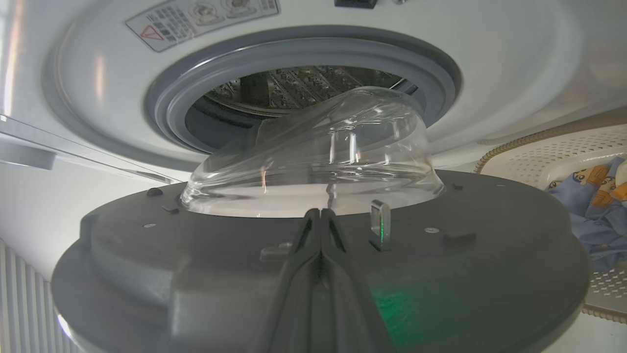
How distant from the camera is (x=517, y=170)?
15.82 inches

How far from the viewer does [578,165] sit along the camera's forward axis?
362 millimetres
